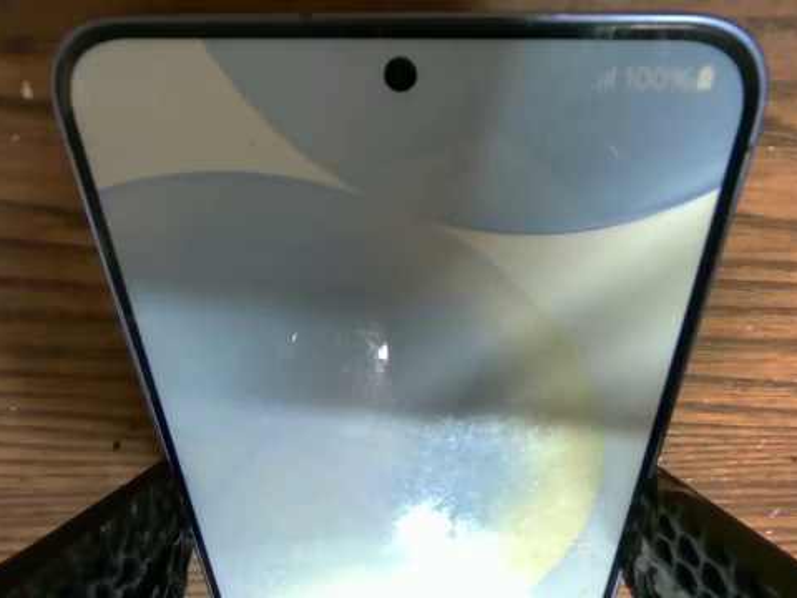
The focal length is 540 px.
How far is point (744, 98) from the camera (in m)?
0.061
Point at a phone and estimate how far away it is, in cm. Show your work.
Location: (410, 249)
Opposite edges: (121, 309), (702, 305)
Size in pixels = √((702 − 121)² + (309 − 305)²) = 581 px
Real size ≈ 7.8 cm
Distance from the camera = focal length × real size / size in pixels = 540 × 7.8 / 581 = 7.2 cm
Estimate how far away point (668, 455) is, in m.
0.103
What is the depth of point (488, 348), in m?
0.074
